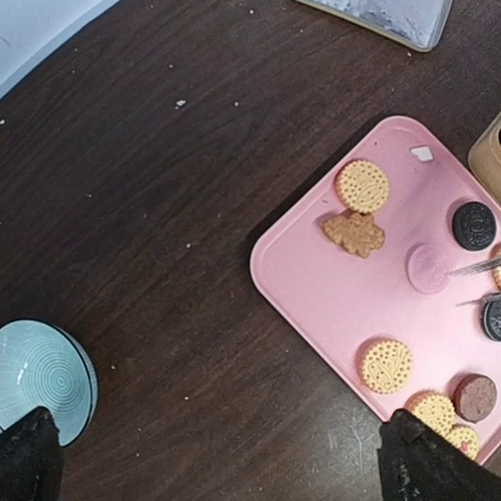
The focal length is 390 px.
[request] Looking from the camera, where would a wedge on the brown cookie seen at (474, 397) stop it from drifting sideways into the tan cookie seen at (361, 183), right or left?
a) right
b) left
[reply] b
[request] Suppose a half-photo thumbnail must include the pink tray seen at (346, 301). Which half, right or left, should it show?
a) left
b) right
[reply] b
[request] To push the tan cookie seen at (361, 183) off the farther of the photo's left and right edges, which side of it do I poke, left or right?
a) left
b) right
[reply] b
